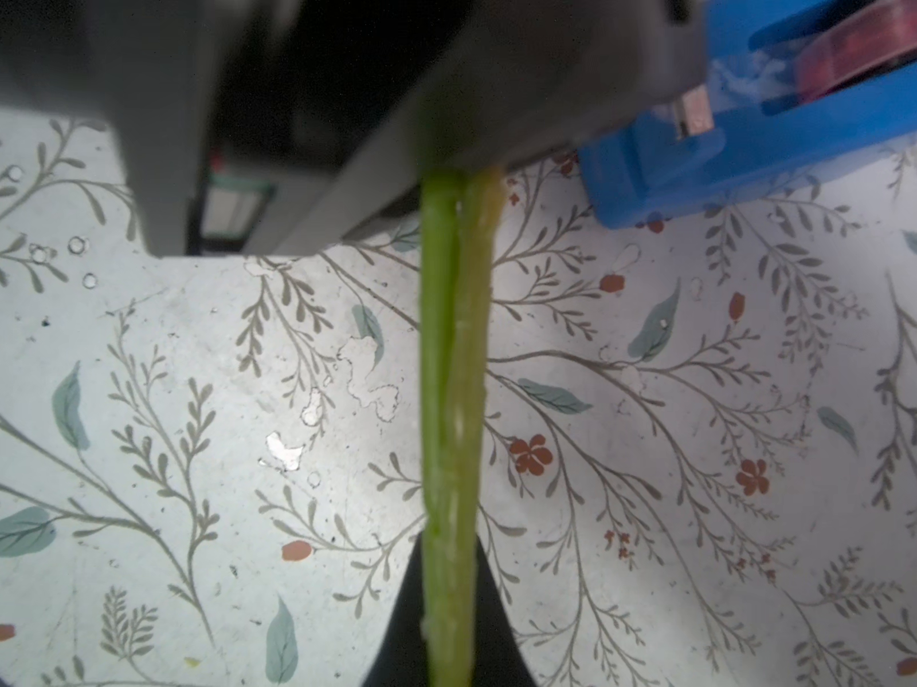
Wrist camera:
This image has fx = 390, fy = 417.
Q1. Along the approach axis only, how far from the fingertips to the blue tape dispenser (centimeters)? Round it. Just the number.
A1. 6

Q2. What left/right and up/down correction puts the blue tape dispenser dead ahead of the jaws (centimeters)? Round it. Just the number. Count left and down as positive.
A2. [-10, -10]

